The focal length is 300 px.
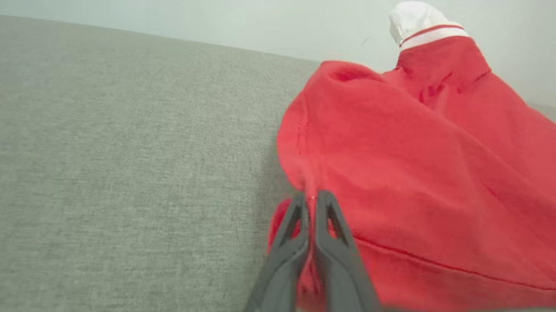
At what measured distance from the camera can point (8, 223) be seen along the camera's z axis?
14.3 centimetres

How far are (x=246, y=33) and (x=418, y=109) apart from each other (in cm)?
41.9

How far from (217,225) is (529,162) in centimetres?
26.0

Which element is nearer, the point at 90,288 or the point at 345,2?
the point at 90,288

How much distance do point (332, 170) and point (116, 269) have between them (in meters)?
0.110

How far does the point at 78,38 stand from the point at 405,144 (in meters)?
0.316

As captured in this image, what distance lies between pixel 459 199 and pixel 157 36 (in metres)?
0.338

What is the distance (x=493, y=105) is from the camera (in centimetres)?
28.3

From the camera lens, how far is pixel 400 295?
0.131 meters

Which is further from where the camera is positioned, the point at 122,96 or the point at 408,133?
the point at 122,96

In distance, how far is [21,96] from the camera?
0.218m

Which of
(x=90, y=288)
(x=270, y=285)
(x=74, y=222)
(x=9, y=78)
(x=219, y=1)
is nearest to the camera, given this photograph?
(x=270, y=285)

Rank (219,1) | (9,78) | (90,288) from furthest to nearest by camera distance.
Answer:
(219,1), (9,78), (90,288)

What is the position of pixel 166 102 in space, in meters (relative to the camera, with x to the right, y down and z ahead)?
(-0.082, -0.039, 0.238)

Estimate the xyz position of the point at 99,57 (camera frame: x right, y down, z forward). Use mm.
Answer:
(-154, -85, 284)

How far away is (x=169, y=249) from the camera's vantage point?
0.476 feet

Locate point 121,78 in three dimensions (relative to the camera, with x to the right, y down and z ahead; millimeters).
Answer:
(-123, -61, 258)

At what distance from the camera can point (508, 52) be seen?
0.600m

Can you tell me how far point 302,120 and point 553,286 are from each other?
0.605 ft

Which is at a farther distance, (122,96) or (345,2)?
(345,2)

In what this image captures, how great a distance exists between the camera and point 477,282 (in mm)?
142

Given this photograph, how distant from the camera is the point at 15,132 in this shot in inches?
7.45

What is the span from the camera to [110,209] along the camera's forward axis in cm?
15.7
